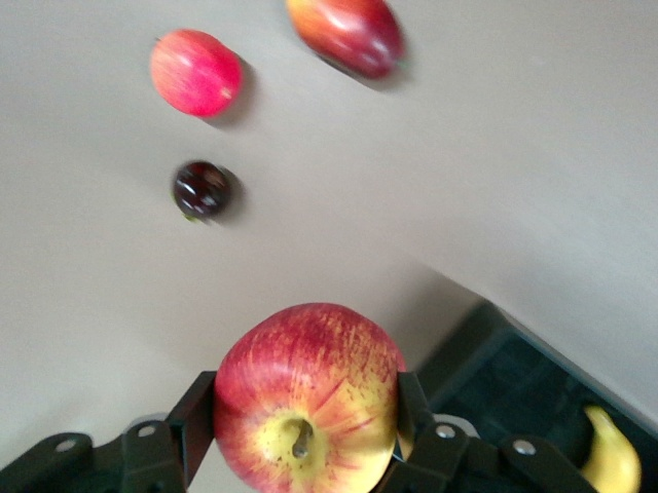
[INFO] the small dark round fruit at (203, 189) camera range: 39.0 cm
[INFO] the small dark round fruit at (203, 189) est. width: 5.5 cm
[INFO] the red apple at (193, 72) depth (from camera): 34.8 cm
